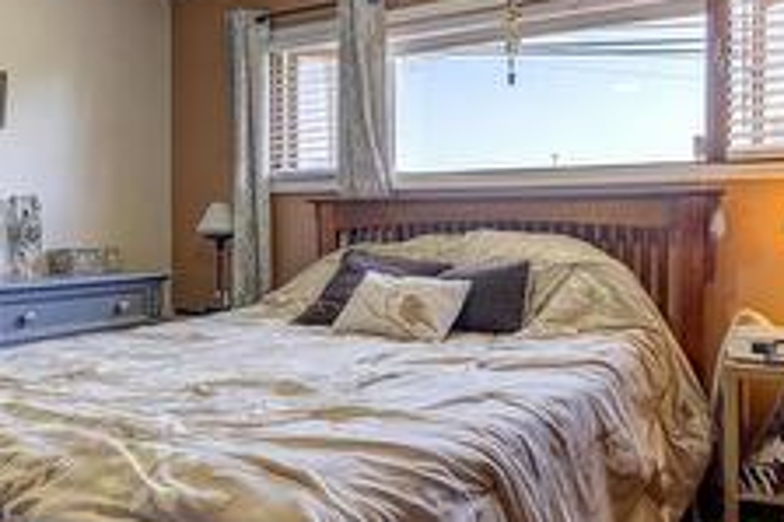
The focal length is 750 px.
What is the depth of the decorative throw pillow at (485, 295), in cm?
251.2
